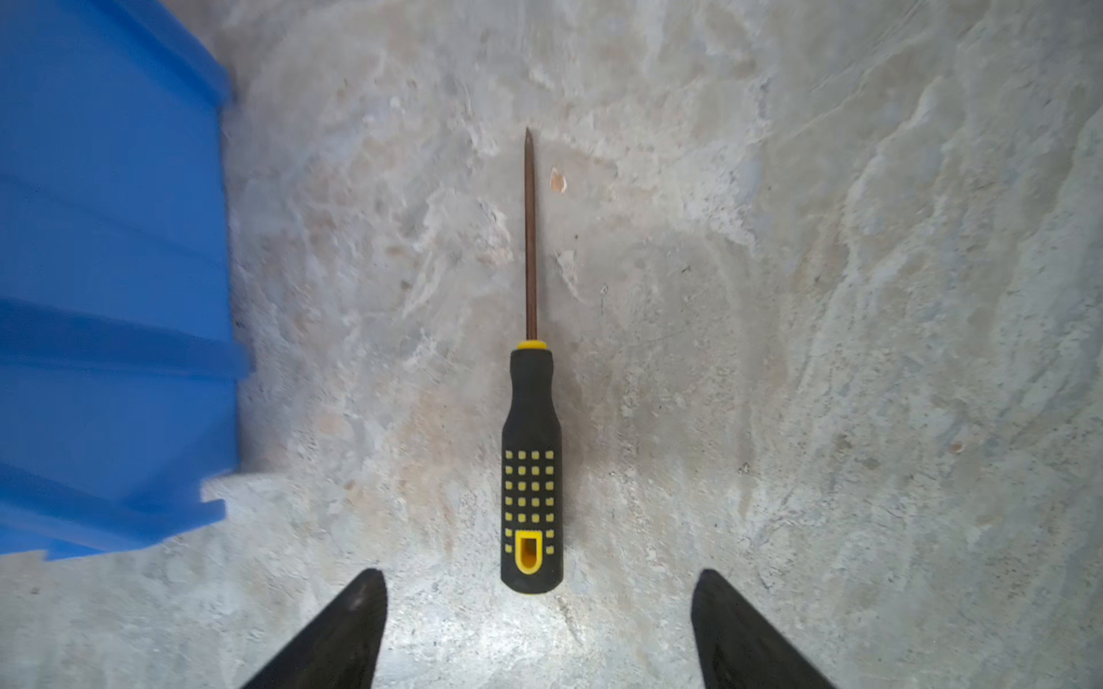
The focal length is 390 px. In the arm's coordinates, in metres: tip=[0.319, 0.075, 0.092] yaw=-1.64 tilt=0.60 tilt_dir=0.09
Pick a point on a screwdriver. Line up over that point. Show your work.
Screwdriver: pixel (532, 466)
Spot straight below the gripper: (556, 517)
Gap right in the image ≈ -0.010 m
Gap up in the image ≈ 0.017 m
Image right, in the arm's axes = (cos(yaw), sin(yaw)) = (cos(-1.64), sin(-1.64)) = (-0.069, -0.998)
Image up, in the arm's axes = (-sin(yaw), cos(yaw)) = (0.998, -0.069)
Move = gap right · image right + gap up · image up = -0.010 · (-0.069, -0.998) + 0.017 · (0.998, -0.069) = (0.018, 0.009) m
Goal = tip + move = (0.319, 0.075) + (0.018, 0.009) = (0.337, 0.084) m
Distance to move = √(0.018² + 0.009²) = 0.02012 m
Lined up before moving (within 0.02 m)? 0.02012 ≥ 0.02, so no
